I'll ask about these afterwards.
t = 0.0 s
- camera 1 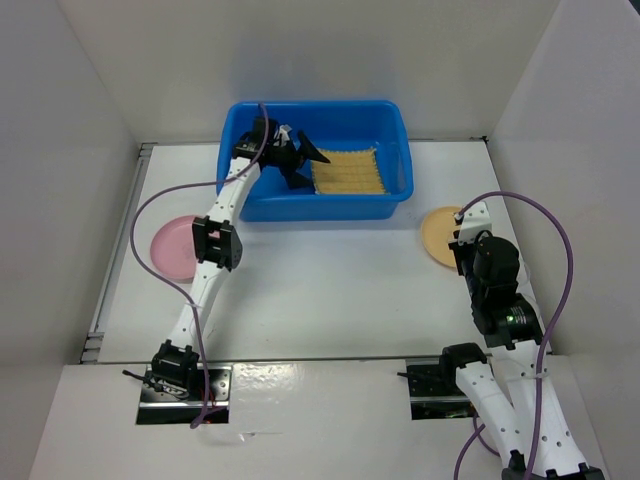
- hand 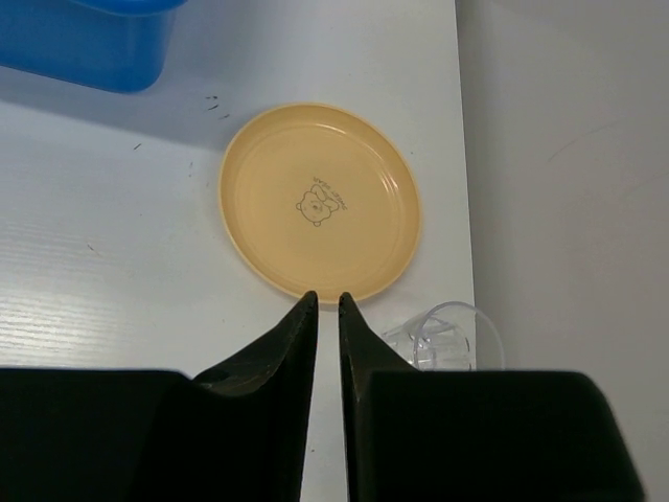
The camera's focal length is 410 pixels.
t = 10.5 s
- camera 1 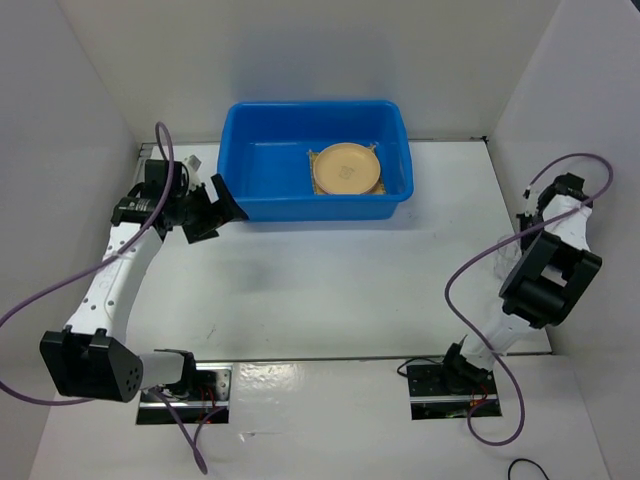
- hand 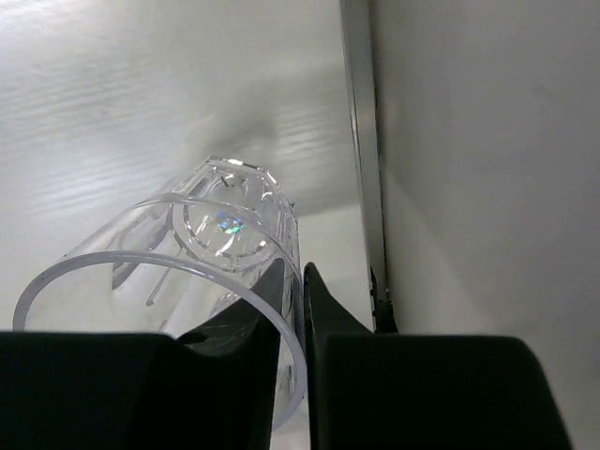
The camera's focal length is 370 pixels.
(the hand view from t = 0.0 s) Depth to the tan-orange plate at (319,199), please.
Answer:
15.7 in
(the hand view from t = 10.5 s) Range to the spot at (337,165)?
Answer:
8.3 in
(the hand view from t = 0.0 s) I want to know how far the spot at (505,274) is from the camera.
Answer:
17.4 in
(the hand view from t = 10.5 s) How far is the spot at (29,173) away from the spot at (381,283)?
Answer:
11.2 in
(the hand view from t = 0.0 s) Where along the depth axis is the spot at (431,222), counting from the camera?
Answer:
17.4 in
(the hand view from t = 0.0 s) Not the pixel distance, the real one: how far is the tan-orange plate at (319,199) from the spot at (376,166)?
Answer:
3.0 in
